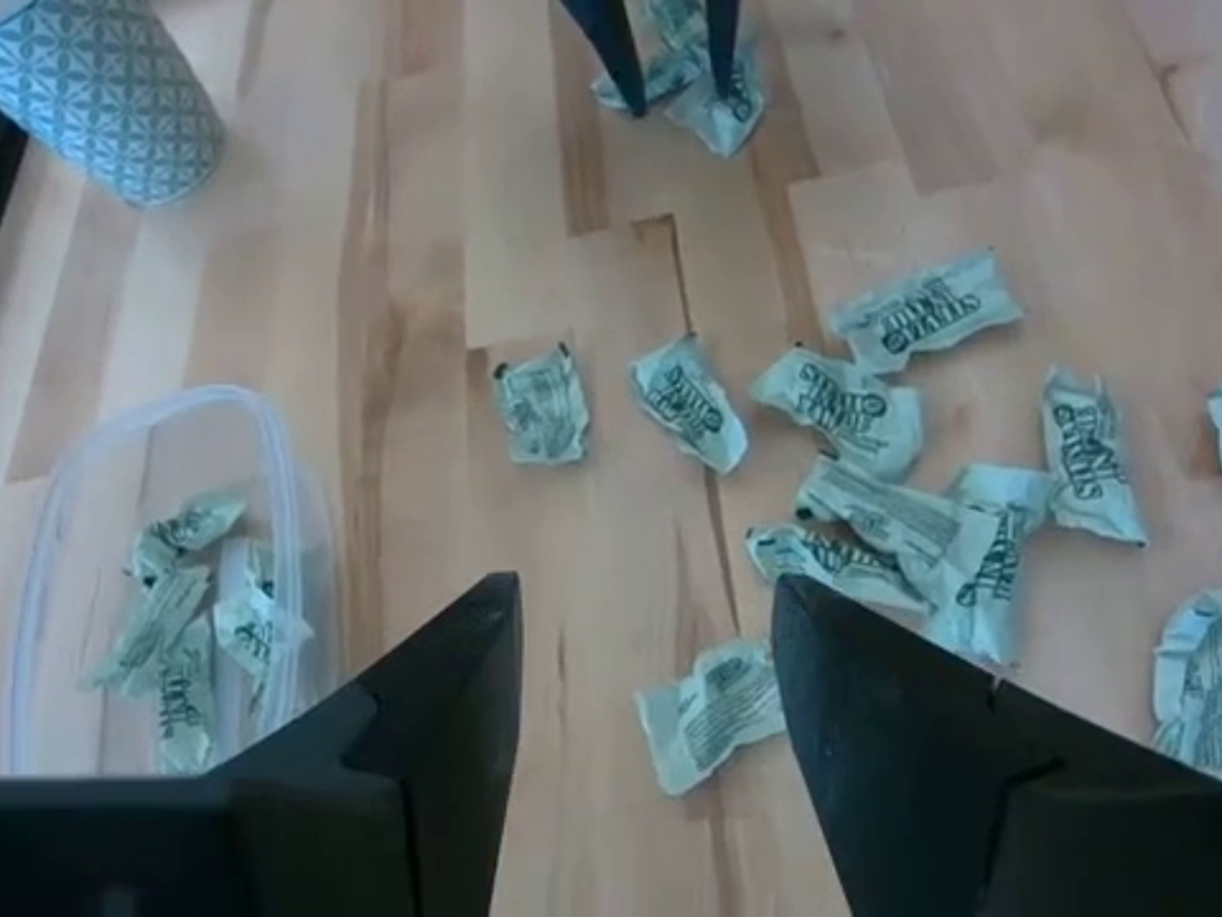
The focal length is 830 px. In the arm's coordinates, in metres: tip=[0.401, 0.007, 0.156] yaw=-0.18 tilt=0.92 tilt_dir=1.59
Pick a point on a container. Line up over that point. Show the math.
Container: pixel (202, 444)
Spot straight below the gripper: (749, 795)
Offset right in the picture ≈ -0.204 m
Offset up in the picture ≈ 0.144 m
Picture right, in the arm's axes = (cos(yaw), sin(yaw)) = (cos(-0.18), sin(-0.18)) = (0.984, -0.179)
Picture up, in the arm's axes = (-sin(yaw), cos(yaw)) = (0.179, 0.984)
Move = offset right · picture right + offset up · picture up = -0.204 · (0.984, -0.179) + 0.144 · (0.179, 0.984) = (-0.175, 0.178) m
Goal = tip + move = (0.401, 0.007) + (-0.175, 0.178) = (0.226, 0.185) m
Distance to move = √((-0.175)² + 0.178²) = 0.250 m
Already lined up (within 0.02 m)? 0.250 ≥ 0.02, so no
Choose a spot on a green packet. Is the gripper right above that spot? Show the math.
Green packet: pixel (864, 411)
Spot straight below the gripper: (749, 795)
Offset right in the picture ≈ 0.050 m
Offset up in the picture ≈ 0.110 m
Picture right, in the arm's axes = (cos(yaw), sin(yaw)) = (cos(-0.18), sin(-0.18)) = (0.984, -0.179)
Picture up, in the arm's axes = (-sin(yaw), cos(yaw)) = (0.179, 0.984)
Move = offset right · picture right + offset up · picture up = 0.050 · (0.984, -0.179) + 0.110 · (0.179, 0.984) = (0.069, 0.099) m
Goal = tip + move = (0.401, 0.007) + (0.069, 0.099) = (0.470, 0.106) m
Distance to move = √(0.069² + 0.099²) = 0.121 m
Lined up (within 0.02 m)? 0.121 ≥ 0.02, so no
